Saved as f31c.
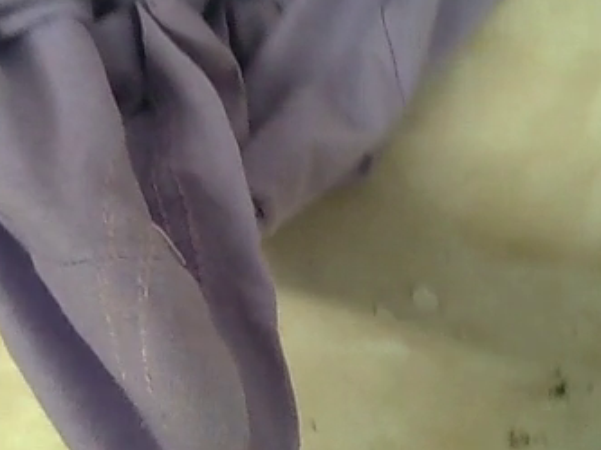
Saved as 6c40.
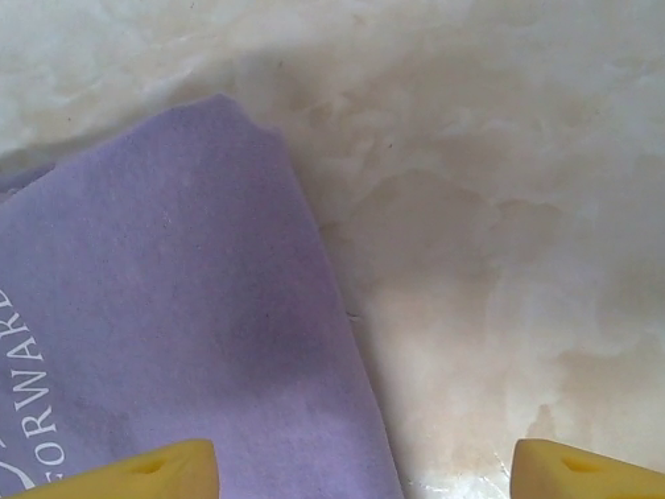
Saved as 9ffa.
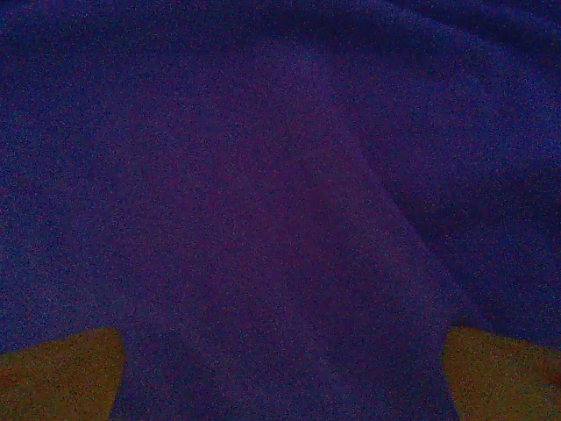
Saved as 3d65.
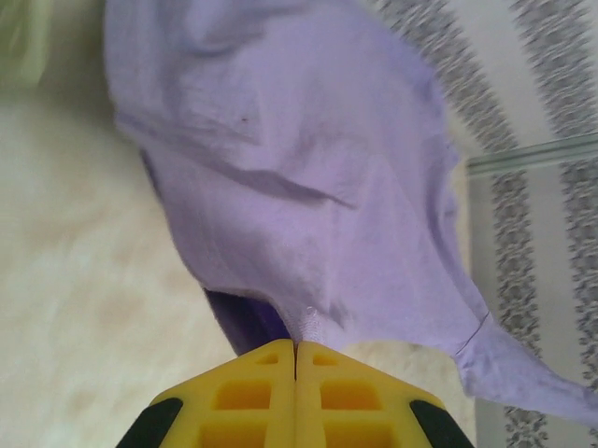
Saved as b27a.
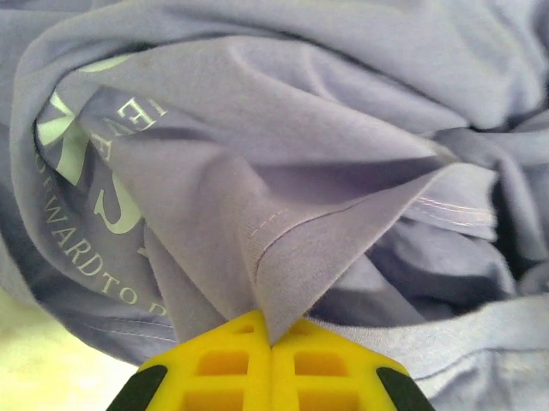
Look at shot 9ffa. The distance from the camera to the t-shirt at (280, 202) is 11 centimeters.
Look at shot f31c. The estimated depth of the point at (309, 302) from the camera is 20 centimeters.
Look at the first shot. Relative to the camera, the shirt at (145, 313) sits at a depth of 13 centimeters.
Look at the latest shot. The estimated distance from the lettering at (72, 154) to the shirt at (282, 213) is 9 centimeters.
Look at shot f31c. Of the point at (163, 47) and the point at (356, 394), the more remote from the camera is the point at (356, 394).
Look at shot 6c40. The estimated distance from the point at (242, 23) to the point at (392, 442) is 15 centimeters.
